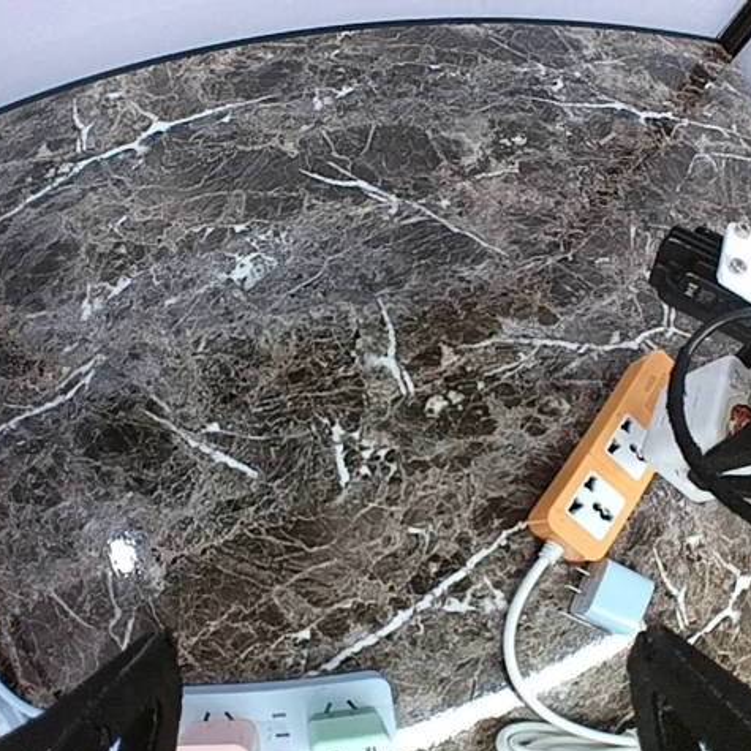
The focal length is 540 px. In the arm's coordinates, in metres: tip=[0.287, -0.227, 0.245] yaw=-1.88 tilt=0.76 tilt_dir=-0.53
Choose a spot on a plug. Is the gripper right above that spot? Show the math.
Plug: at (611, 601)
Going straight down, the gripper lands at: (333, 590)
Offset right in the image ≈ 0.172 m
Offset up in the image ≈ -0.015 m
Image right, in the arm's axes = (cos(yaw), sin(yaw)) = (cos(-1.88), sin(-1.88)) = (-0.304, -0.953)
Image up, in the arm's axes = (-sin(yaw), cos(yaw)) = (0.953, -0.304)
Move = offset right · image right + offset up · image up = 0.172 · (-0.304, -0.953) + (-0.015) · (0.953, -0.304) = (-0.067, -0.159) m
Goal = tip + move = (0.287, -0.227) + (-0.067, -0.159) = (0.220, -0.386) m
Distance to move = √((-0.067)² + (-0.159)²) = 0.173 m
Lined up (within 0.02 m)? 0.173 ≥ 0.02, so no
